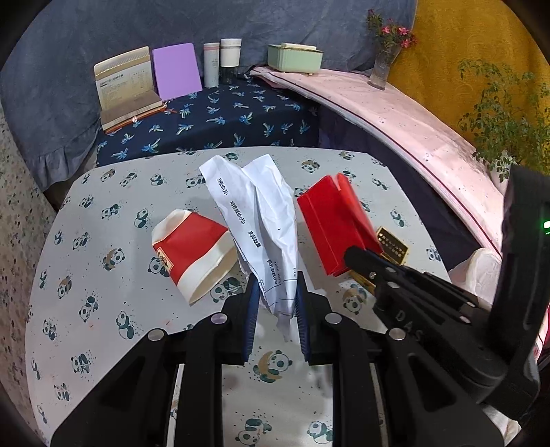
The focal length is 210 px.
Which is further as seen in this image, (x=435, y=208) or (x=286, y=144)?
(x=286, y=144)

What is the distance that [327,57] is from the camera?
0.796m

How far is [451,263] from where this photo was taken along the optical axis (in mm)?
503

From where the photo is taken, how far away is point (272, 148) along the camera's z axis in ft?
1.233

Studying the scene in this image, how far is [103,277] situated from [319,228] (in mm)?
266

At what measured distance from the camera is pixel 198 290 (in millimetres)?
185

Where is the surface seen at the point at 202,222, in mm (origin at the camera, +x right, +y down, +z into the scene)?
(-80, -1, 222)

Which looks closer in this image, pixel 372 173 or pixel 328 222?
pixel 328 222

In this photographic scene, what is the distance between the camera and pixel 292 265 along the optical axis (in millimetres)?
105

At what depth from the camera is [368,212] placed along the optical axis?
0.300 metres

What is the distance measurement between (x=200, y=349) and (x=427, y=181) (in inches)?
19.78

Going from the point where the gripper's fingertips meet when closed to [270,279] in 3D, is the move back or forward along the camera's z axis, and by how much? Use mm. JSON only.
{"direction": "back", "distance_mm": 22}

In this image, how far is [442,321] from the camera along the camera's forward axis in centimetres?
6.7

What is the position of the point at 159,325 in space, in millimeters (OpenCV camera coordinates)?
(-120, 105, 176)

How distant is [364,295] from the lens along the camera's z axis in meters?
0.220

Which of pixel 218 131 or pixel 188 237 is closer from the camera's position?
pixel 188 237

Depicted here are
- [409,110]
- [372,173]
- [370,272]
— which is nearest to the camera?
[370,272]

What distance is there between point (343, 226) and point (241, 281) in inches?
4.76

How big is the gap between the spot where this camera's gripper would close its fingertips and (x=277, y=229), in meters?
0.037

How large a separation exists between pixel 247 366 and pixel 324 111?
753 millimetres

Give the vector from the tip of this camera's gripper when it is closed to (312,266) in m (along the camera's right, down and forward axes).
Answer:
(0.043, 0.015, 0.109)

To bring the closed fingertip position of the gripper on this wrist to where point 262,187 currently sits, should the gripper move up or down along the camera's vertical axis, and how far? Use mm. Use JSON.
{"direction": "up", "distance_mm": 56}

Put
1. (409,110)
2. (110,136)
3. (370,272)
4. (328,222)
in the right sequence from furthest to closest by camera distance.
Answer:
(409,110) > (110,136) > (328,222) > (370,272)

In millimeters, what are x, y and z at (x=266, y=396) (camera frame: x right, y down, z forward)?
(-8, 162, 149)

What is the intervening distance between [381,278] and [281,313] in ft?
0.215

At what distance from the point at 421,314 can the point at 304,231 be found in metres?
0.199

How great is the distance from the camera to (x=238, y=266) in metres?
0.231
